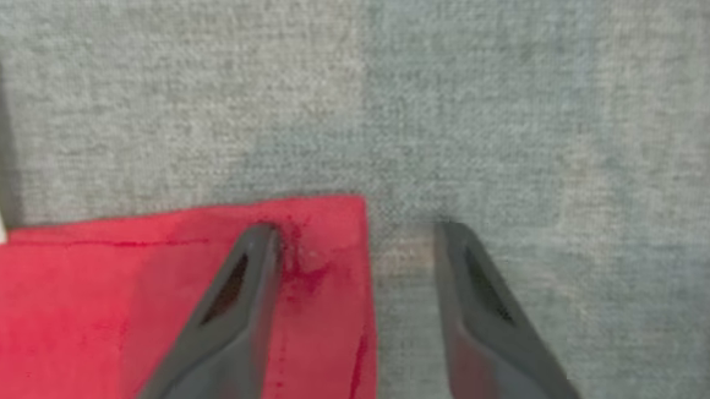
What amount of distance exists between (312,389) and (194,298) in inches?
1.07

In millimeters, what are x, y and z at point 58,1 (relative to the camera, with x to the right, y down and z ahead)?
(-47, -31, 92)

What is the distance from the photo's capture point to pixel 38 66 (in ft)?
0.31

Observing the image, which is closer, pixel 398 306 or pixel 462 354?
pixel 462 354

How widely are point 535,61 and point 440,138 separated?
19 mm

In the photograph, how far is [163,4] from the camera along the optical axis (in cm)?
9.2

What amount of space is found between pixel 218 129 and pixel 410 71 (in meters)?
0.03

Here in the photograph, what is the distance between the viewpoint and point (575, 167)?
0.322 feet

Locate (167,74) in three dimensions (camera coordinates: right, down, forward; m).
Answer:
(-0.030, -0.020, 0.095)

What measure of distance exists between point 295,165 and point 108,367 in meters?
0.05

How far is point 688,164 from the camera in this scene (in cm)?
9.8

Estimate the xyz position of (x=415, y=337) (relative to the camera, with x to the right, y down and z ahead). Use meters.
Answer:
(0.010, 0.024, 0.107)

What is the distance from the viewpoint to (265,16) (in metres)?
0.09

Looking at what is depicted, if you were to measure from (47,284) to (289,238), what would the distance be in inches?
1.72

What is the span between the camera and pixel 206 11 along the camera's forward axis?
0.303 ft

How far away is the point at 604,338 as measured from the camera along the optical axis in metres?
0.11

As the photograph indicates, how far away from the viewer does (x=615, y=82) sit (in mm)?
95

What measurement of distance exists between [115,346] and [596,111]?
0.09m

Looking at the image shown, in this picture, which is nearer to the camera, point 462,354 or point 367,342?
point 462,354

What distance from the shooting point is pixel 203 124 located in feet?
0.32
